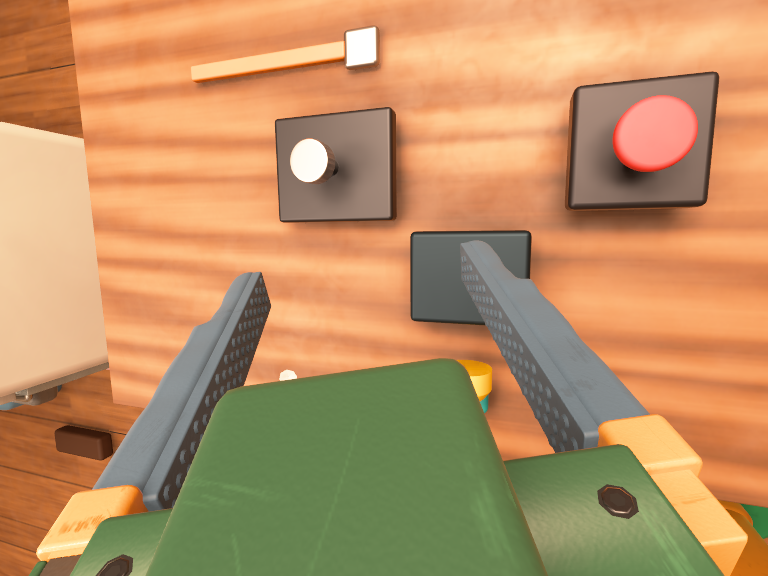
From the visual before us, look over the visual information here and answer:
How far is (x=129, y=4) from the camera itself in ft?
1.503

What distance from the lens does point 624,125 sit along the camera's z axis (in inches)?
10.24

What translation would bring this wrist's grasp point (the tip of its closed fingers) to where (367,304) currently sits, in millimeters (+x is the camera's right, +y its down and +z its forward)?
(-9, 22, 251)

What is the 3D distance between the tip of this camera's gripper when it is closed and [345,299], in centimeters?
26.1

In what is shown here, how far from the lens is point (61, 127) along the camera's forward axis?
59.51 inches

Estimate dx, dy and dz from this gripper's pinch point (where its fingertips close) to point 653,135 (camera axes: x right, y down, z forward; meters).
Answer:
(0.178, -0.091, 0.088)

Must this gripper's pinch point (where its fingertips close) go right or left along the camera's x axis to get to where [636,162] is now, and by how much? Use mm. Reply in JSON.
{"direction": "right", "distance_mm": 170}

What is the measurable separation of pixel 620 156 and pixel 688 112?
4.2cm

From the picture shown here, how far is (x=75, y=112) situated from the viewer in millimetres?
1481

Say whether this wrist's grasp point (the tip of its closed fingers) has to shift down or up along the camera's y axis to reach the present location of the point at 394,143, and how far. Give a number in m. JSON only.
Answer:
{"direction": "up", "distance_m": 0.126}

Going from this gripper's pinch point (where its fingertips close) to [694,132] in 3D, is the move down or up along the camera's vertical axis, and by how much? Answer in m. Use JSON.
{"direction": "up", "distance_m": 0.090}

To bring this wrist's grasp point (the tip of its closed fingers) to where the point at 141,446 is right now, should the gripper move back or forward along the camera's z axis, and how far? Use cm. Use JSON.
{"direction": "back", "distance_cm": 8.2}

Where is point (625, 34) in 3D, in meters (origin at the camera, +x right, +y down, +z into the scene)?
(0.190, -0.200, 0.320)

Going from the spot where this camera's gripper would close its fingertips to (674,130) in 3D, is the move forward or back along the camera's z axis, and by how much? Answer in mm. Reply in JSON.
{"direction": "forward", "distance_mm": 84}

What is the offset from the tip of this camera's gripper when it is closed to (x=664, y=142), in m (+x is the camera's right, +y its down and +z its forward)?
(0.184, -0.086, 0.086)

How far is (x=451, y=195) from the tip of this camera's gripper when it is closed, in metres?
0.236

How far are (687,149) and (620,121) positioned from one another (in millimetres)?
43

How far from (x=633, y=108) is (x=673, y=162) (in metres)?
0.042

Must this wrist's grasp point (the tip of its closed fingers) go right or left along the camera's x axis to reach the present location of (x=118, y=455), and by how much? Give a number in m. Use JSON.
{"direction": "left", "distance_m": 0.047}

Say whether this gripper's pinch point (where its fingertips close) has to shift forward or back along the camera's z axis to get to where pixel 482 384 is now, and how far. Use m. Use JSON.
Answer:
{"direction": "forward", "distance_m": 0.173}
